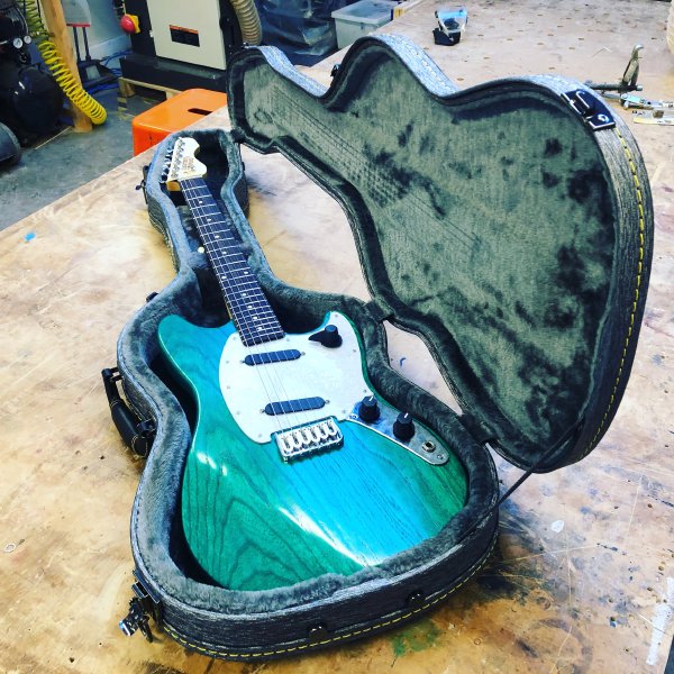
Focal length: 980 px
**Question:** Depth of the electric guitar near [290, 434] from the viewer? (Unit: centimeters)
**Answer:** It's about 124.2 centimeters away.

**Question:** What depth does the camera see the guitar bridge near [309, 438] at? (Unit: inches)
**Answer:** Approximately 48.6 inches.

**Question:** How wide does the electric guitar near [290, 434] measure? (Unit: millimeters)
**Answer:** I'd say 270 millimeters.

